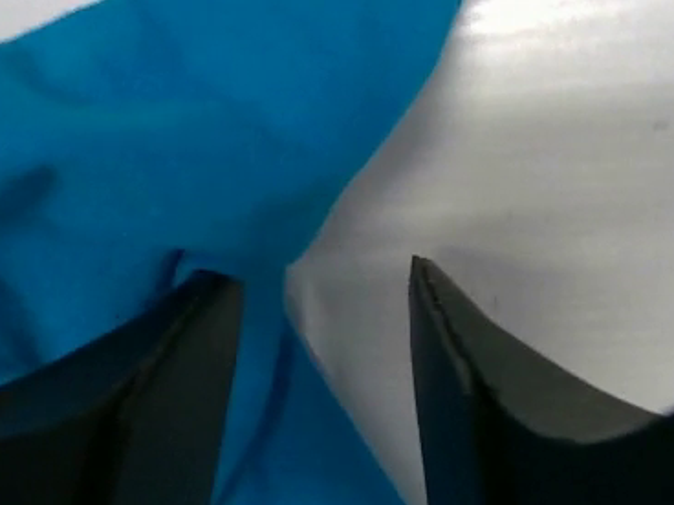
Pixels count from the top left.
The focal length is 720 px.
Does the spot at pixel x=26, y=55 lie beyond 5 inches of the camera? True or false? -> true
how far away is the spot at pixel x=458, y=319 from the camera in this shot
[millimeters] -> 108 millimeters
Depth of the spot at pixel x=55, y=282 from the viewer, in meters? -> 0.159 meters
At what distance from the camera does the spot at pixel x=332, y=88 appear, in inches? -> 5.9 inches
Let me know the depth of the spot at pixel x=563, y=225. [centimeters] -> 17.0 centimeters
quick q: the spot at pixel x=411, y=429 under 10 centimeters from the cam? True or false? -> false
